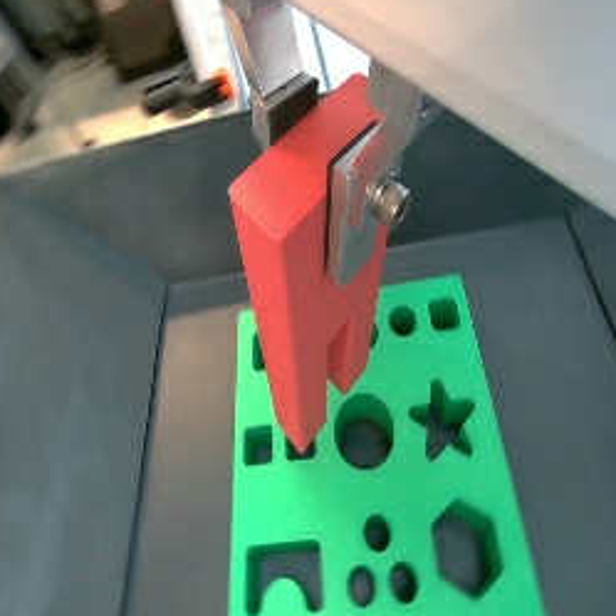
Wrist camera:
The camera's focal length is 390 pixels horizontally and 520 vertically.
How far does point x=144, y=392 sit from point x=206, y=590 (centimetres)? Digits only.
17.3

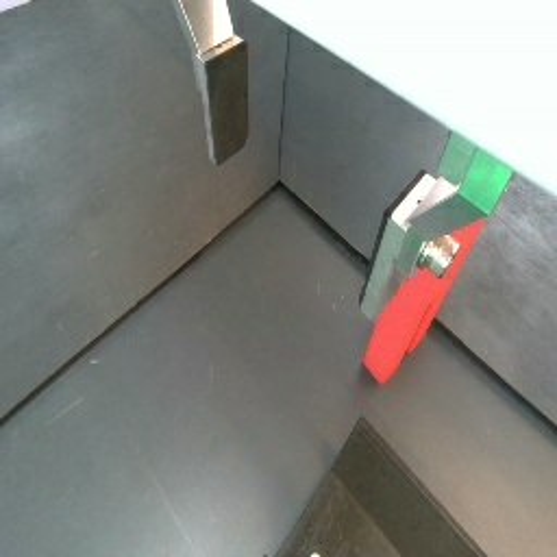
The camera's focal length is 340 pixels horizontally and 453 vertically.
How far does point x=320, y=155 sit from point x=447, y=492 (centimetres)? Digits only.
27.2

